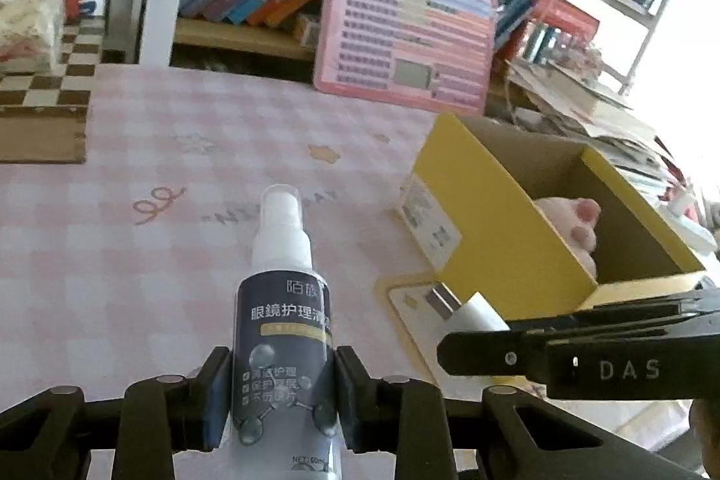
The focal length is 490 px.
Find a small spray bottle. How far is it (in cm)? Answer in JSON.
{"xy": [285, 345], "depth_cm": 13.6}
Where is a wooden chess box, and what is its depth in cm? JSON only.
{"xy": [17, 116], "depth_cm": 35.7}
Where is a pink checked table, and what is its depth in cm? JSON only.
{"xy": [57, 247], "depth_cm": 32.9}
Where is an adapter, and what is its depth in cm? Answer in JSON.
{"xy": [471, 312], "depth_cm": 20.3}
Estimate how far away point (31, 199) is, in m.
0.356
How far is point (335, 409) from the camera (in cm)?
13.0
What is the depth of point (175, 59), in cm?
63.3
